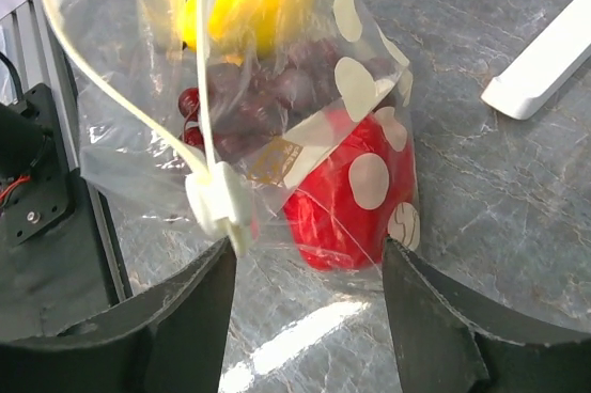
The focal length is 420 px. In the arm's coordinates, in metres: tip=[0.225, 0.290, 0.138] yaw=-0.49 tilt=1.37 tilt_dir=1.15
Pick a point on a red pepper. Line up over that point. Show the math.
Red pepper: pixel (338, 213)
Where the gripper would land: (375, 317)
Error right in the picture ≈ -0.002 m
Error up in the picture ≈ 0.040 m
Picture right, in the arm's axes = (cos(yaw), sin(yaw)) = (cos(-0.49), sin(-0.49)) = (0.882, -0.471)
Picture up, in the arm's axes = (-sin(yaw), cos(yaw)) = (0.471, 0.882)
Move = error right × picture right + error up × picture up = -0.002 × (0.882, -0.471) + 0.040 × (0.471, 0.882) = (0.017, 0.036) m
New position = tip + move = (0.225, 0.290) + (0.017, 0.036) = (0.242, 0.326) m
Distance to move = √(0.017² + 0.036²) = 0.040 m
Lined up before the move (within 0.02 m)? 0.040 ≥ 0.02, so no
